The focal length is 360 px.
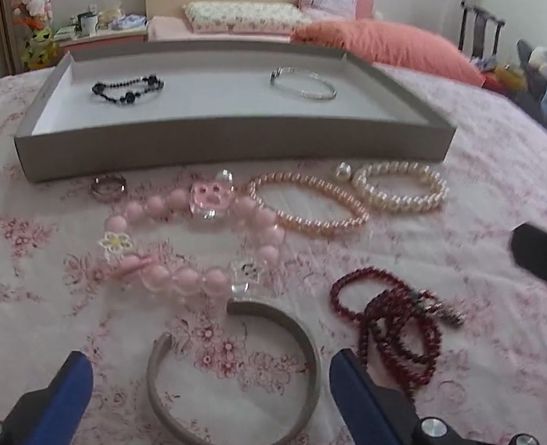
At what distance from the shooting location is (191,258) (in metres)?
0.170

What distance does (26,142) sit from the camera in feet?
0.570

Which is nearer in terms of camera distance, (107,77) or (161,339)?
(161,339)

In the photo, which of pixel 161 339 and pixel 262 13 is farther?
pixel 262 13

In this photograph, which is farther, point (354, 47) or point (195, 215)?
point (354, 47)

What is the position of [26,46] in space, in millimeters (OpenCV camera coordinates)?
(-1358, -1088, 1550)

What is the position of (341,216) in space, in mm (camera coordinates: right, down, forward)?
(41, -4, 212)

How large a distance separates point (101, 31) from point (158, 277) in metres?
1.985

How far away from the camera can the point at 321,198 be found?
0.222m

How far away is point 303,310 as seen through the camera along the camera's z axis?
0.158 meters

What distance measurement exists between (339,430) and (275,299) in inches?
2.57

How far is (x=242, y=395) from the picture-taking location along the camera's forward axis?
0.124 metres

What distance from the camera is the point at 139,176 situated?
8.40 inches

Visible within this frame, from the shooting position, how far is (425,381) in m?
0.136

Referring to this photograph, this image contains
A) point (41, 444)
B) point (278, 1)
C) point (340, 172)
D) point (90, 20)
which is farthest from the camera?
point (278, 1)

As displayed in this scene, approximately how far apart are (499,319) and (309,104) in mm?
244

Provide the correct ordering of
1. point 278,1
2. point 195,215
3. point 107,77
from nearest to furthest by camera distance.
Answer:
1. point 195,215
2. point 107,77
3. point 278,1

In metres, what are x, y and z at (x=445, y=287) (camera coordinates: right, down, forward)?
(0.097, 0.033, 0.183)

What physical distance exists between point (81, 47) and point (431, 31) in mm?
2627

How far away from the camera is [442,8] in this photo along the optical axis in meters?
2.407

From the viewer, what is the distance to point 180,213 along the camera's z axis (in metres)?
0.193

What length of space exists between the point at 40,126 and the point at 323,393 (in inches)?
10.10

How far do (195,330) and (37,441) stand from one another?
0.087m
